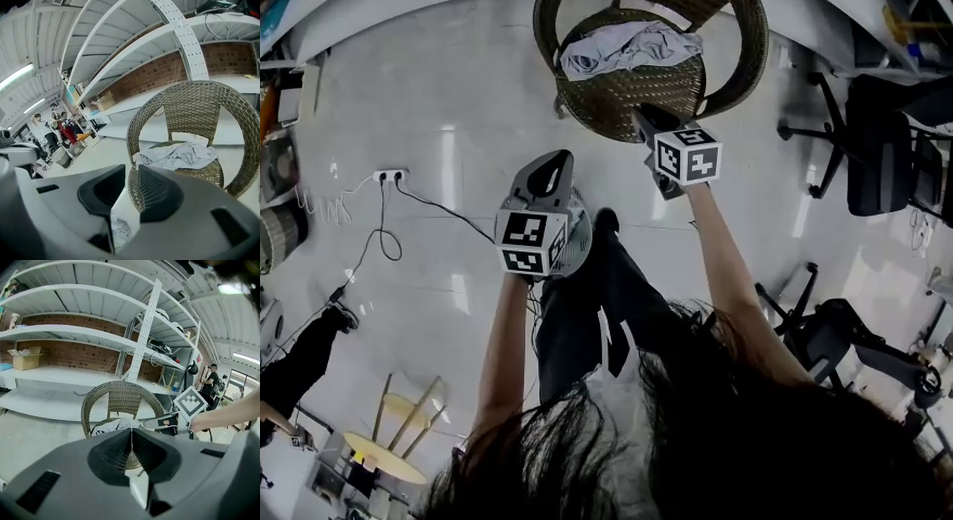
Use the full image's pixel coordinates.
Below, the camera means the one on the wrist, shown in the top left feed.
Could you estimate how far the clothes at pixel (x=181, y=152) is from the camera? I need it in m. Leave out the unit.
0.289
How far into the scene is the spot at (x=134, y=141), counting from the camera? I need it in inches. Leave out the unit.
17.0
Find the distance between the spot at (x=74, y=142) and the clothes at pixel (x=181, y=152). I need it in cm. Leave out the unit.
258.5
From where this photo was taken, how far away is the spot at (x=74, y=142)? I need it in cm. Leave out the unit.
202.3
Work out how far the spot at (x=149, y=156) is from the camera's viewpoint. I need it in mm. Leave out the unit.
347
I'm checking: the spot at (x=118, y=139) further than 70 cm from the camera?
Yes
